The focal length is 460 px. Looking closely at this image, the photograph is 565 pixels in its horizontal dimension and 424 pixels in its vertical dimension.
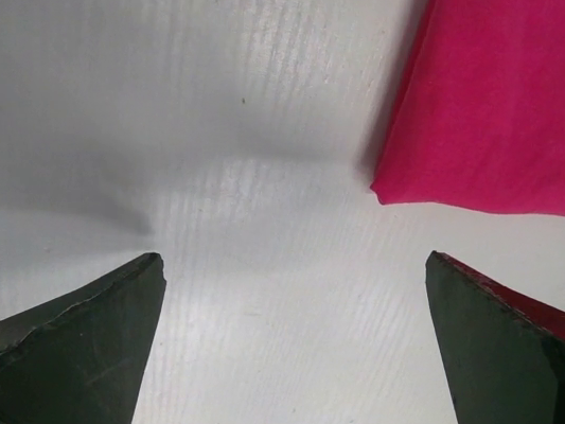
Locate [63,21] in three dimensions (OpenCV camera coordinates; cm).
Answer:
(-6.2, -5.4, 13.1)

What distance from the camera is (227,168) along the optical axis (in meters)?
0.17

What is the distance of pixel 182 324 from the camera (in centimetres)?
19.4

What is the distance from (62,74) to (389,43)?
0.363 feet

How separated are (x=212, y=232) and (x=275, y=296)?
46 millimetres

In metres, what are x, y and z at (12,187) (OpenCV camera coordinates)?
(-0.085, -0.008, 0.147)

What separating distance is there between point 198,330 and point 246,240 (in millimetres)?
47

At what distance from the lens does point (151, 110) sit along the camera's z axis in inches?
5.90

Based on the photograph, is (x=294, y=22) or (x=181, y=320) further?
(x=181, y=320)

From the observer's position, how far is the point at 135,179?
0.520ft

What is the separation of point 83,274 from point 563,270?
0.27 metres

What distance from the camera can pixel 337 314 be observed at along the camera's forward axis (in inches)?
8.89

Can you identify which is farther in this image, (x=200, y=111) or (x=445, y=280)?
(x=200, y=111)

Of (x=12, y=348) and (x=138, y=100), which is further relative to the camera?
(x=138, y=100)

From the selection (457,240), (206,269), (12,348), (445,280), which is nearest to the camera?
(12,348)

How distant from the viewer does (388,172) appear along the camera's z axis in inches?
7.15

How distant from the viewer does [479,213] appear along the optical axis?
0.23 metres

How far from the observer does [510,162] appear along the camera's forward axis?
202mm

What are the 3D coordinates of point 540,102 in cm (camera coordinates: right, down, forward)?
(11.1, -4.7, 19.1)

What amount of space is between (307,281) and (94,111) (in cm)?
11.3

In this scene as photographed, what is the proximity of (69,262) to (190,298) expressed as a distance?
0.157 feet

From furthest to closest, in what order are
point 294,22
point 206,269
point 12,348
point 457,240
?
1. point 457,240
2. point 206,269
3. point 294,22
4. point 12,348

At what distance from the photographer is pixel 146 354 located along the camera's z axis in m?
0.13
